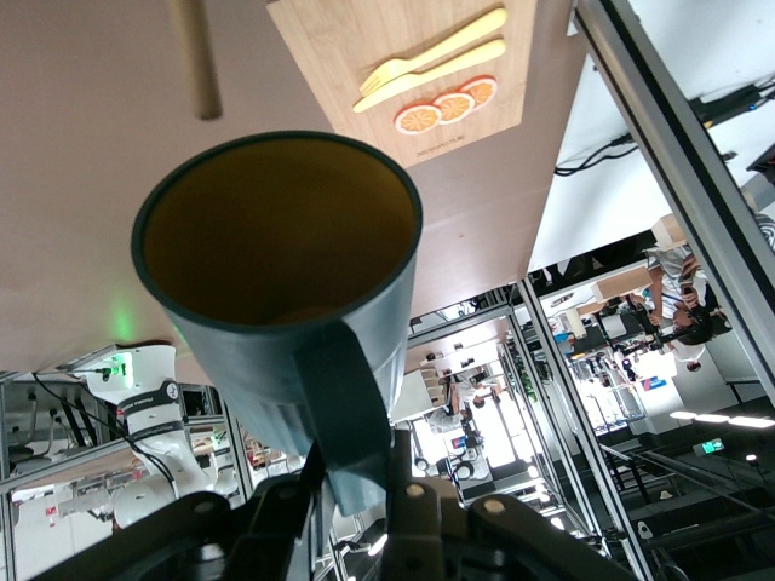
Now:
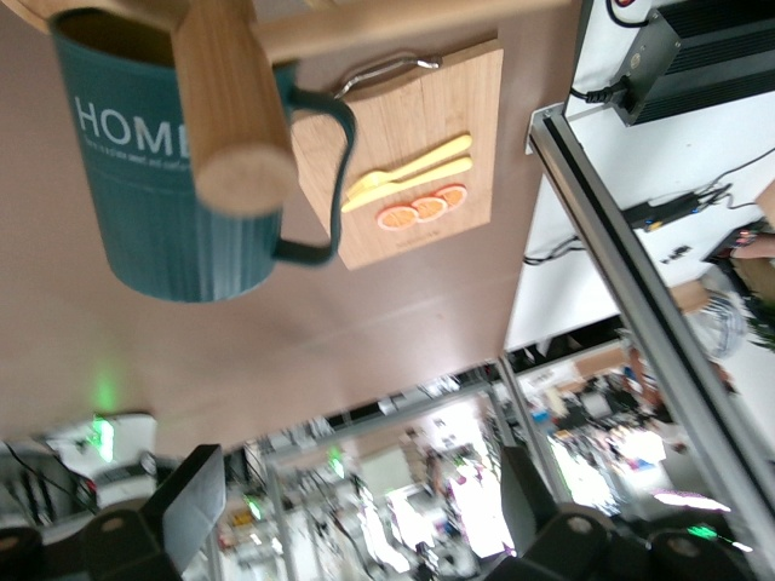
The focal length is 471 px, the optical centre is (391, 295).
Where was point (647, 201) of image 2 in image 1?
[698, 97]
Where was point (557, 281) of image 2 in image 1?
[588, 194]
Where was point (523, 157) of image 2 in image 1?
[564, 41]
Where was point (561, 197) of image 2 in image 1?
[611, 85]
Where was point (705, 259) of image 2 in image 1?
[751, 167]
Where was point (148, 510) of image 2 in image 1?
on the gripper
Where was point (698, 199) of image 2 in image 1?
[758, 92]
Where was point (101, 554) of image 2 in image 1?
on the gripper
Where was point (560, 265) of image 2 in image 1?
[592, 176]
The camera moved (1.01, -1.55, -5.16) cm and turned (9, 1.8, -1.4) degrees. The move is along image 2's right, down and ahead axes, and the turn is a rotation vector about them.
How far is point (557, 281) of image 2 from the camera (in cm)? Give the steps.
Same point in image 1: (588, 194)
Lens distortion: small
Corrected for the turn = (588, 194) rotated by (-9, -1.8, 1.4) degrees = (569, 275)
Shift in x = 569 - 557 = 12 px
Pixels from centre = 569 - 391 = 178 px
Depth = (focal length * move right - pixels from centre * move ahead) / shift = (471 * 1.01 - 178 * (-5.16)) / 12 = (475.71 - (-918.48)) / 12 = 1394.19 / 12 = 116.2 cm
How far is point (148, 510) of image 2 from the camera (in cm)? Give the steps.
Same point in image 1: it moves with the camera, so can't triangulate
Depth: about 11.5 cm
